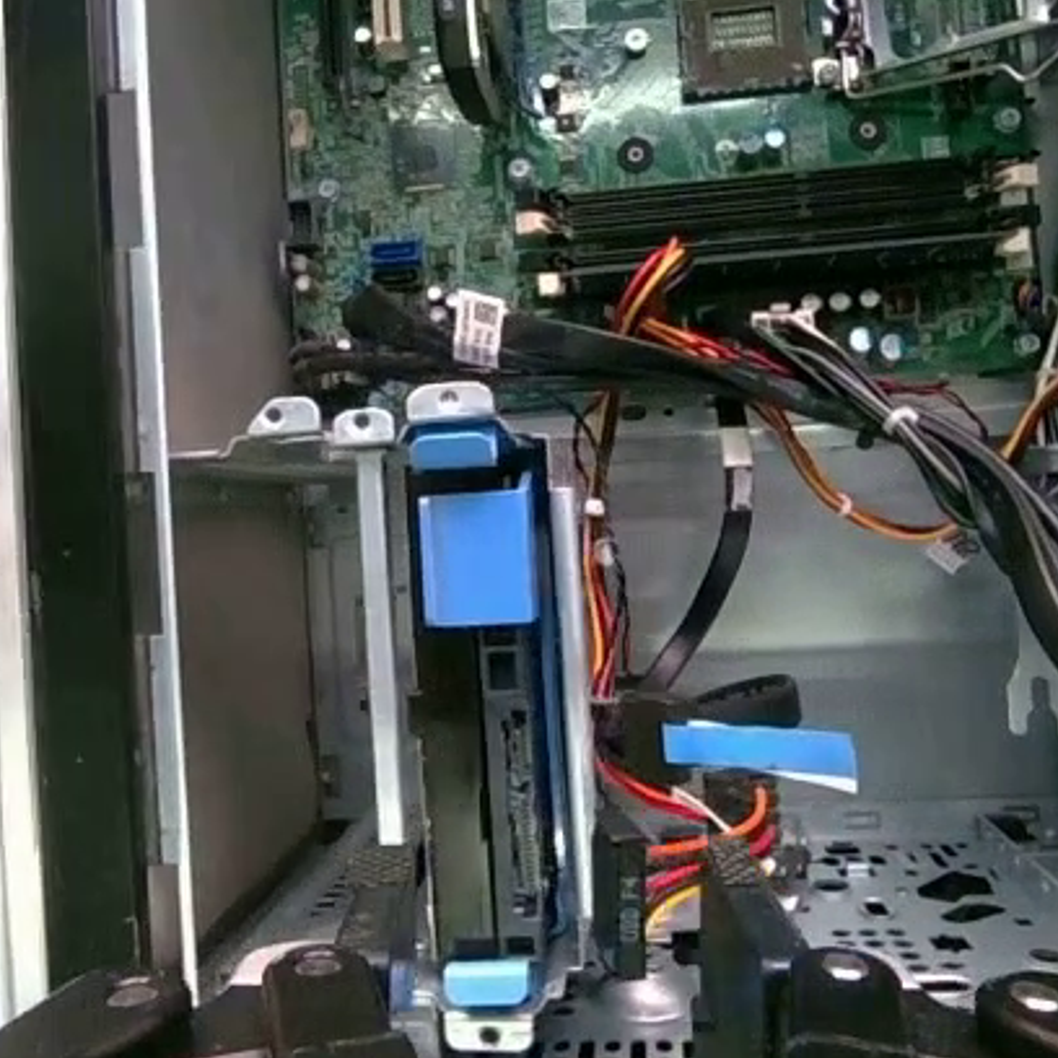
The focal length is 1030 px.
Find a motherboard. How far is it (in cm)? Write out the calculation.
Position in the image: (709, 84)
Edge pixels: (286, 112), (1028, 112)
Size in the image = 1028 − 286 = 742 px
Actual size ≈ 24.2 cm
Distance from the camera = focal length × actual size ÷ size in the image = 1030 × 24.2 ÷ 742 = 33.6 cm
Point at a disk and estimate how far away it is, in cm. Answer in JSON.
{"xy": [483, 626], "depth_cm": 20.5}
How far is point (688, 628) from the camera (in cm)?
31.0
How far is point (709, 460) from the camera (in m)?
0.351
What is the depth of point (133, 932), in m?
0.193
